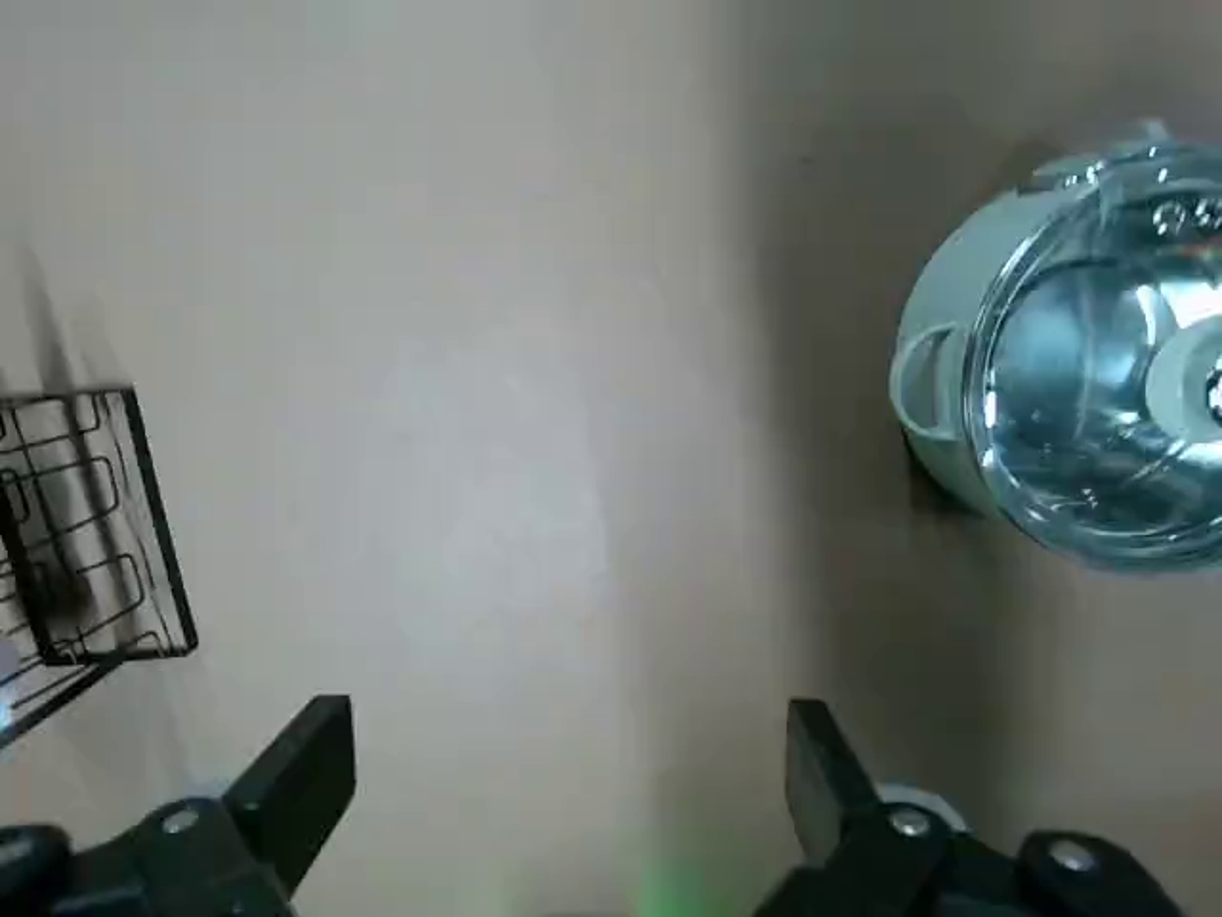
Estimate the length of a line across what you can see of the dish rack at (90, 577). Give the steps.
Actual size ≈ 24.3 cm
Edge pixels: (99, 390), (99, 681)
Apparent size = 681 - 390 = 291 px
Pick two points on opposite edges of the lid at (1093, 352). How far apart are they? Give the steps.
Actual size ≈ 23.0 cm
Edge pixels: (1093, 165), (1093, 562)
Apparent size = 562 - 165 = 397 px
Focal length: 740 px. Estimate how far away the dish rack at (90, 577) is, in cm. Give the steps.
Depth = focal length * actual size / apparent size = 740 * 24.3 / 291 = 61.8 cm
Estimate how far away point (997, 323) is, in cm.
42.1
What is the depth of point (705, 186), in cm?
53.2
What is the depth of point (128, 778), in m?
0.664
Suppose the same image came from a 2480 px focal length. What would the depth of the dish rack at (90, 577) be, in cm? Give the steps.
Depth = focal length * actual size / apparent size = 2480 * 24.3 / 291 = 207.1 cm
